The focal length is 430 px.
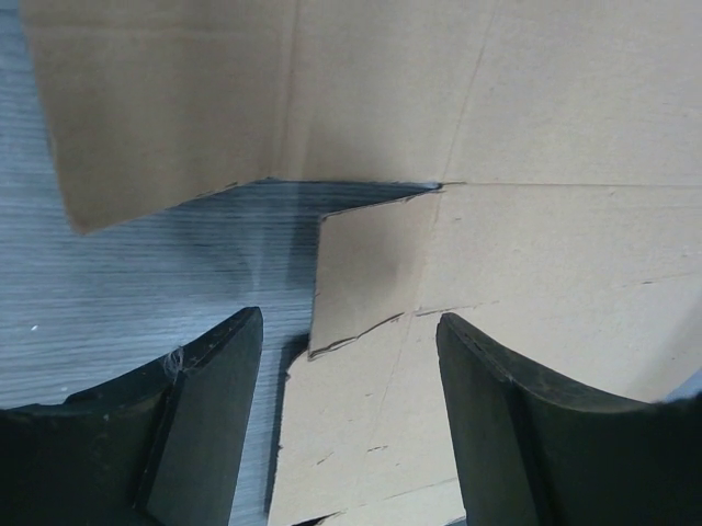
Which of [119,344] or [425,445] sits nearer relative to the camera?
[119,344]

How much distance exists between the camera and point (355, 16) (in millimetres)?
115

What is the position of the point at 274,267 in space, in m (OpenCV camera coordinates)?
(-0.028, 0.001, 0.154)

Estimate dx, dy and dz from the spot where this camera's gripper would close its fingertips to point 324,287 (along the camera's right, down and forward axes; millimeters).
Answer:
(-8, -8, 17)

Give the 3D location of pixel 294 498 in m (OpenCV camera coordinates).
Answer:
(-0.035, 0.141, 0.258)

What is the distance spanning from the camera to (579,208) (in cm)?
19.4

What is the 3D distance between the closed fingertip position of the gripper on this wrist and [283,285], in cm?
2.7

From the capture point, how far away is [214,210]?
134 millimetres

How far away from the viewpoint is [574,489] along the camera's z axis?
6.1 centimetres

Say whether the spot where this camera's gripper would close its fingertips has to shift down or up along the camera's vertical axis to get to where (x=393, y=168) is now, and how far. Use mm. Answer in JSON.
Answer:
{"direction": "up", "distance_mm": 50}

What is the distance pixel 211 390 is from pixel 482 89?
0.122m

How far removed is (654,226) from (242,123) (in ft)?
0.709

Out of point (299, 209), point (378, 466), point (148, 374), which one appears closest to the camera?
point (148, 374)

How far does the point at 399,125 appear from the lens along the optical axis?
0.138 m

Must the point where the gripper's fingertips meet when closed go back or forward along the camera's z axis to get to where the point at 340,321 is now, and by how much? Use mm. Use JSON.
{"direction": "forward", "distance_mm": 32}

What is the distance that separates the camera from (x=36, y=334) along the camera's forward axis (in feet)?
0.450

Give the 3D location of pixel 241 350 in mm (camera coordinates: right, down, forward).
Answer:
(-31, 24, 123)

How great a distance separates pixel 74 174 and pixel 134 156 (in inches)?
0.63

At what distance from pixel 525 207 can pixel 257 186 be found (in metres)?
0.113

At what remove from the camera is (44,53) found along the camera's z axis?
0.097 meters

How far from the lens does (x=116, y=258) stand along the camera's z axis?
132 mm

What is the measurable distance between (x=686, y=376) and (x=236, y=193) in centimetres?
42.9

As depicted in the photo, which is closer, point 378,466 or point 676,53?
point 676,53

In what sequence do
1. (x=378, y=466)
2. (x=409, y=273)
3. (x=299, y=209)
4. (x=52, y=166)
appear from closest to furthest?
(x=52, y=166), (x=299, y=209), (x=409, y=273), (x=378, y=466)

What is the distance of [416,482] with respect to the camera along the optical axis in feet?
1.012

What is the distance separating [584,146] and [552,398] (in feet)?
0.444
